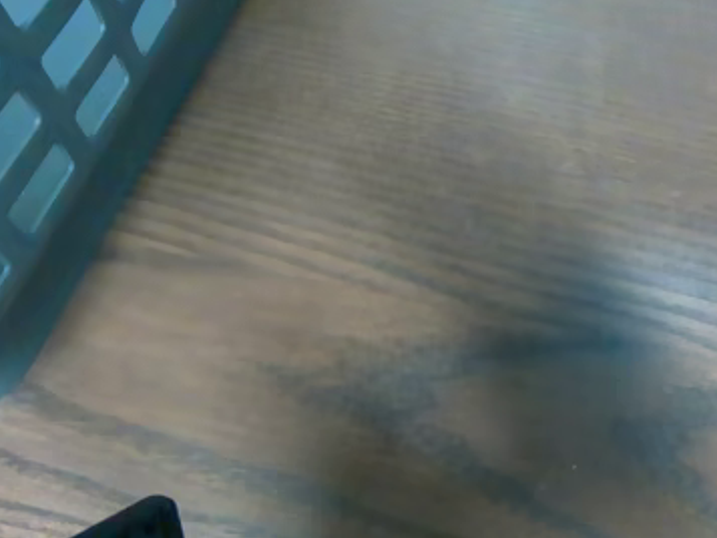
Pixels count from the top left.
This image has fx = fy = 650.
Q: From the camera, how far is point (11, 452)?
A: 23.4 cm
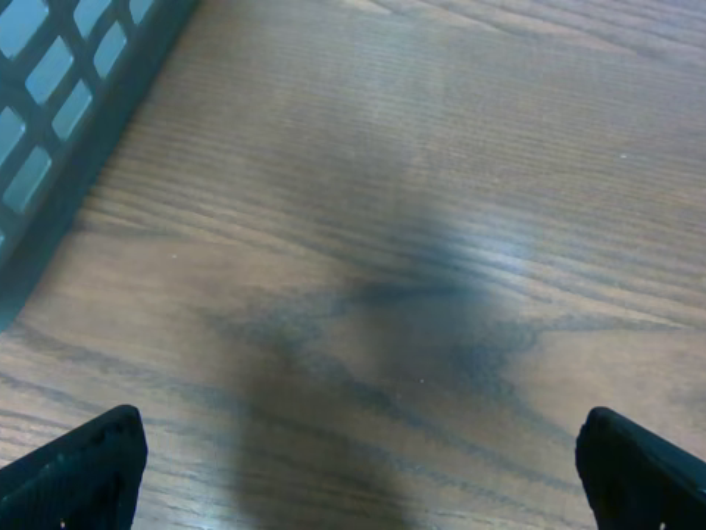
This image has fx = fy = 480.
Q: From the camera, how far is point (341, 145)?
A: 26.5 cm
